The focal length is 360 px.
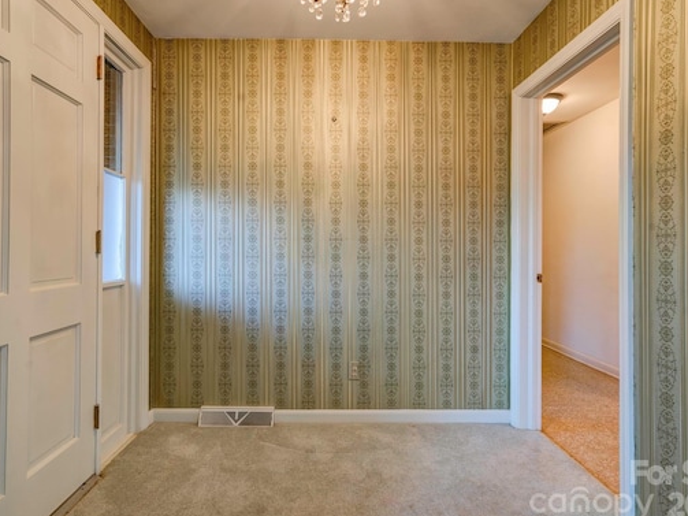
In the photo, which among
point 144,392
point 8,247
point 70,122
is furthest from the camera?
point 144,392

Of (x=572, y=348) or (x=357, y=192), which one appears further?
(x=572, y=348)

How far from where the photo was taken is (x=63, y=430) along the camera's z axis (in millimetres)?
1642

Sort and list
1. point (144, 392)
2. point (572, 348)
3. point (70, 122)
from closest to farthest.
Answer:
point (70, 122)
point (144, 392)
point (572, 348)

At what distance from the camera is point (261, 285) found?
8.19ft

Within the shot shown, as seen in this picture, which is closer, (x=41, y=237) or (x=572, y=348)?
(x=41, y=237)

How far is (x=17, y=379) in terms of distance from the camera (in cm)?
137

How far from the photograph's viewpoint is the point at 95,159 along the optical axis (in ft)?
5.80

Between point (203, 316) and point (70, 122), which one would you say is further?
point (203, 316)

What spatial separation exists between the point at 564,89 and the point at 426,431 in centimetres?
310

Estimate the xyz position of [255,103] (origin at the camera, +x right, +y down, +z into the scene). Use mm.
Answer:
(-613, -1061, 2449)

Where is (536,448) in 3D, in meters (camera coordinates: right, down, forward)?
(1.15, 1.13, 2.25)

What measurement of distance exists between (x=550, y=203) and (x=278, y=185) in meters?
3.67

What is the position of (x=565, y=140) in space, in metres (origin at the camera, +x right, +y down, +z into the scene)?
(2.55, -1.37, 4.25)

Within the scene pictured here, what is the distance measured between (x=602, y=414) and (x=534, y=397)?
66 centimetres

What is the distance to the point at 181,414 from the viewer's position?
8.10 ft

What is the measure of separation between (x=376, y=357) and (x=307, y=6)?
2251 millimetres

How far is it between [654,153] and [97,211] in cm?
249

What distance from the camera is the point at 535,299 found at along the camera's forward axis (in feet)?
8.17

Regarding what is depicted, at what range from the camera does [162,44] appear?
242cm

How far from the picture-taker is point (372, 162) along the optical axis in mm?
2501

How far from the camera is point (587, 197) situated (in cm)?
393

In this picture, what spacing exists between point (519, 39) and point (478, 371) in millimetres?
2293
